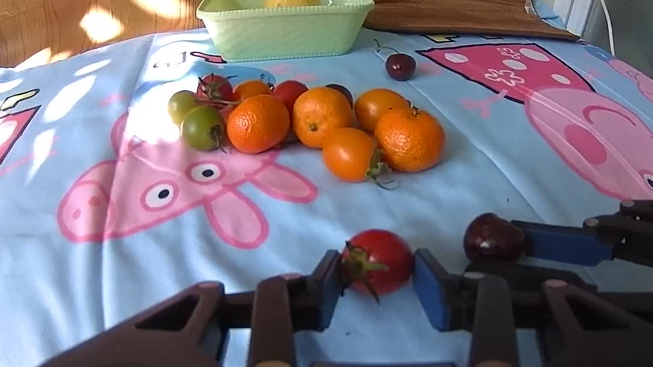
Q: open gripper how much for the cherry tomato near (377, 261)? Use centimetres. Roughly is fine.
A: 3 centimetres
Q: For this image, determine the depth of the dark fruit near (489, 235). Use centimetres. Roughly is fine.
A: 17 centimetres
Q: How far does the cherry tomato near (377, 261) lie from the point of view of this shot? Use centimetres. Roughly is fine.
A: 15 centimetres
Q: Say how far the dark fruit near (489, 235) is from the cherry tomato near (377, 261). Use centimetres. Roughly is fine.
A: 5 centimetres
